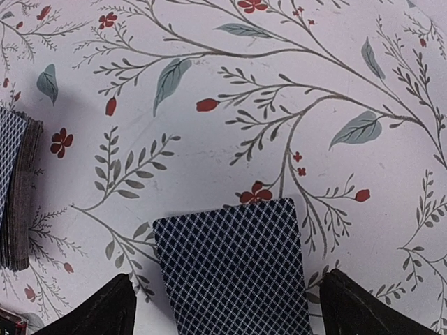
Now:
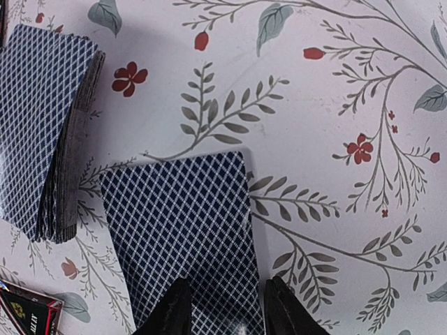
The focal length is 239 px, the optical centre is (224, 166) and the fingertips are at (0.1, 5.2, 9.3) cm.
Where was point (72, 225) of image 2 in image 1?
[25, 259]
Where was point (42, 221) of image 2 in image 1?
[2, 254]
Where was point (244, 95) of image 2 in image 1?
[141, 155]
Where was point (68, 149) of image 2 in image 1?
[16, 201]
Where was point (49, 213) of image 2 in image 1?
[6, 248]
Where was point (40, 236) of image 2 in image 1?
[2, 265]
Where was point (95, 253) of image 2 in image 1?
[45, 282]
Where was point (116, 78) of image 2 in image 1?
[53, 142]
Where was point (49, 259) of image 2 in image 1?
[16, 285]
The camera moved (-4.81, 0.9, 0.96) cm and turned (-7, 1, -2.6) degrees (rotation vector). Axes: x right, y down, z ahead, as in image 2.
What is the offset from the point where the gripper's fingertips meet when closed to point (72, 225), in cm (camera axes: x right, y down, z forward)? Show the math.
Same point in image 1: (25, 259)
Lens distortion: too large to triangulate
Depth ≈ 8.5 cm
Right of the camera ≈ -6.4 cm
Down from the camera ≈ 2.5 cm
Offset = (right, down, depth) − fingertips = (-6.4, 2.5, 8.5) − (0.1, 5.2, 9.3) = (-6.5, -2.7, -0.8) cm
If I closed now, would that point be between the fingertips? no
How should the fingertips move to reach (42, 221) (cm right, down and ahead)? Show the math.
Same point in image 1: (2, 254)
Lens distortion: too large to triangulate
Depth ≈ 7.4 cm
Right of the camera ≈ -7.2 cm
Down from the camera ≈ 2.2 cm
Offset = (right, down, depth) − fingertips = (-7.2, 2.2, 7.4) − (0.1, 5.2, 9.3) = (-7.3, -3.0, -1.9) cm
If I closed now, would that point be between the fingertips? no
